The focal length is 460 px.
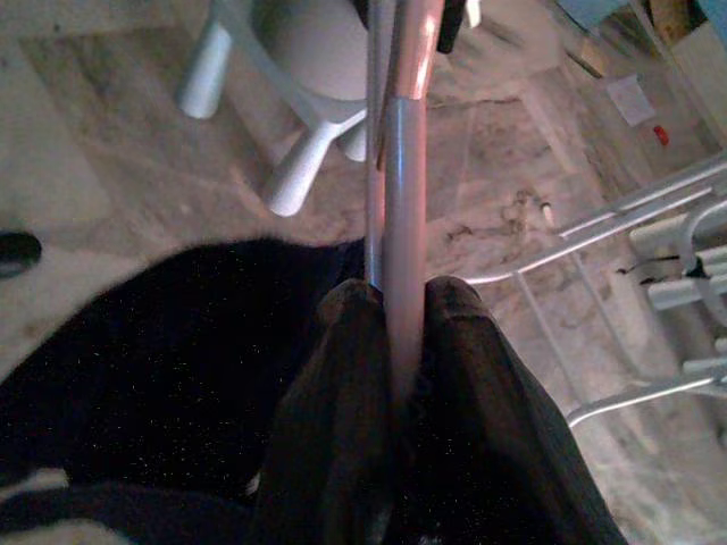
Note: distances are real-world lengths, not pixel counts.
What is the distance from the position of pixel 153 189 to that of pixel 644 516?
1307 mm

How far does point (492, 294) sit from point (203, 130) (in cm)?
73.6

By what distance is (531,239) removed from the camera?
1.25 meters

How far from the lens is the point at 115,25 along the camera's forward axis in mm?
904

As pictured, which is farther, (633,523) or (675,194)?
(633,523)

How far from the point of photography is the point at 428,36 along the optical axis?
0.07 meters

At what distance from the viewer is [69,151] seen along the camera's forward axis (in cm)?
79.3

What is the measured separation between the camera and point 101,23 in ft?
2.94

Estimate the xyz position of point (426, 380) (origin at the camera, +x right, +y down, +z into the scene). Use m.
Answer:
(0.010, 0.017, 0.071)

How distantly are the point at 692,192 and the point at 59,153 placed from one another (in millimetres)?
1042

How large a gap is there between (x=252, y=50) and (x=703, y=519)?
4.955ft

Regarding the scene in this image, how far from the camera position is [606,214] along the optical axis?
88.7 centimetres

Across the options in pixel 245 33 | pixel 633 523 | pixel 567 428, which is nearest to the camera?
pixel 567 428

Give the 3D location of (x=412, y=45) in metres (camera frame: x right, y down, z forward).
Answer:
(0.007, -0.033, 0.069)

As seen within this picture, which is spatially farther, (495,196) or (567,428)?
(495,196)

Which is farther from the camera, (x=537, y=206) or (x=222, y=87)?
(x=537, y=206)

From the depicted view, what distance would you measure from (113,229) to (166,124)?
237 millimetres

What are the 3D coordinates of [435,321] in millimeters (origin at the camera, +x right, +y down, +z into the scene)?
(12, 9, 74)

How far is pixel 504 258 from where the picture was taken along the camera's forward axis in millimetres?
1178

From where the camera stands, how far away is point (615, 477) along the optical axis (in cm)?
109.8

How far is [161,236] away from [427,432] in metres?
0.82

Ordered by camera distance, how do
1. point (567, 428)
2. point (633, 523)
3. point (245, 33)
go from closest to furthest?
point (567, 428) → point (245, 33) → point (633, 523)

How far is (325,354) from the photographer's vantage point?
64 mm
